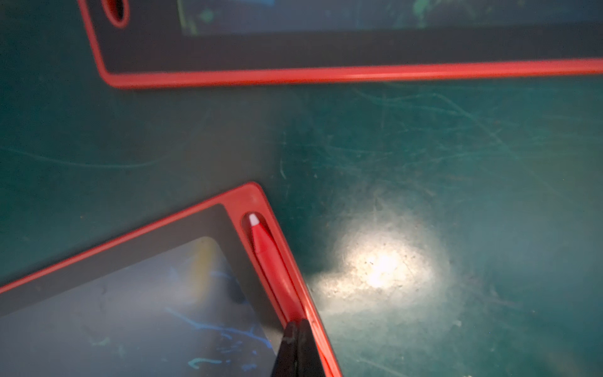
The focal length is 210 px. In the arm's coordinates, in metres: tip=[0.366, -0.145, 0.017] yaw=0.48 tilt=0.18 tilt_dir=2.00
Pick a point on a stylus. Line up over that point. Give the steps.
Stylus: at (264, 246)
Where the gripper would land: (297, 316)
Offset right in the picture ≈ -0.014 m
Offset up in the picture ≈ 0.036 m
Picture right, in the arm's axes = (cos(yaw), sin(yaw)) = (cos(0.48), sin(0.48)) = (0.887, 0.462)
Picture up, in the arm's axes = (-sin(yaw), cos(yaw)) = (-0.462, 0.887)
Move = offset right × picture right + offset up × picture up = -0.014 × (0.887, 0.462) + 0.036 × (-0.462, 0.887) = (-0.029, 0.025) m
Target = tip + move = (0.366, -0.145) + (-0.029, 0.025) = (0.337, -0.120) m
Distance to move = √((-0.029)² + 0.025²) = 0.038 m
Lined up before the move (within 0.02 m)? 0.038 ≥ 0.02, so no
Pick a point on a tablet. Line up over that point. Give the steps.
Tablet: at (160, 42)
Where the gripper would land: (297, 316)
Offset right in the picture ≈ -0.043 m
Offset up in the picture ≈ 0.102 m
Picture right, in the arm's axes = (cos(yaw), sin(yaw)) = (cos(0.48), sin(0.48)) = (0.887, 0.462)
Picture up, in the arm's axes = (-sin(yaw), cos(yaw)) = (-0.462, 0.887)
Move = offset right × picture right + offset up × picture up = -0.043 × (0.887, 0.462) + 0.102 × (-0.462, 0.887) = (-0.085, 0.071) m
Target = tip + move = (0.366, -0.145) + (-0.085, 0.071) = (0.281, -0.074) m
Distance to move = √((-0.085)² + 0.071²) = 0.111 m
Lined up before the move (within 0.02 m)? 0.111 ≥ 0.02, so no
